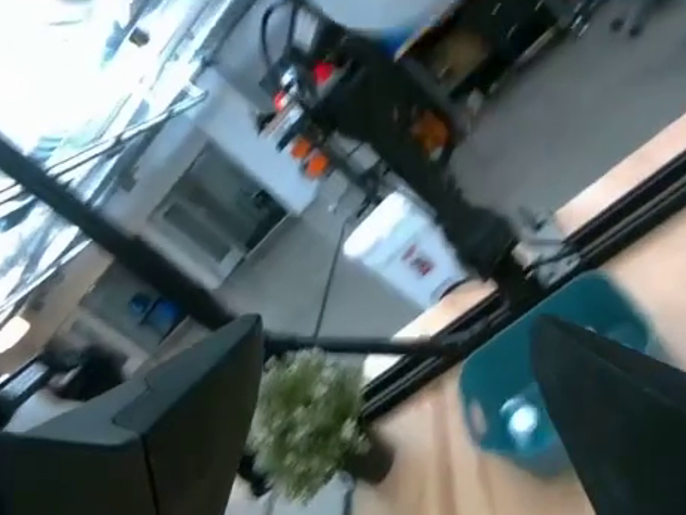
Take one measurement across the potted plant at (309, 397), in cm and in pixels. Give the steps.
Actual span ≈ 16.7 cm
Opposite edges: (298, 352), (330, 480)
Span in the image = √((330 - 298)² + (480 - 352)²) = 132 px
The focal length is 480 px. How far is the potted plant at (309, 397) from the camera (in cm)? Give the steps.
Depth = focal length · actual span / span in the image = 480 · 16.7 / 132 = 60.7 cm
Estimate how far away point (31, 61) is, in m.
3.44
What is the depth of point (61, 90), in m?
3.82
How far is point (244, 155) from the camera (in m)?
5.00
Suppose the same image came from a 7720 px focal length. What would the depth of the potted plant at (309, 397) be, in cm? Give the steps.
Depth = focal length · actual span / span in the image = 7720 · 16.7 / 132 = 976.7 cm
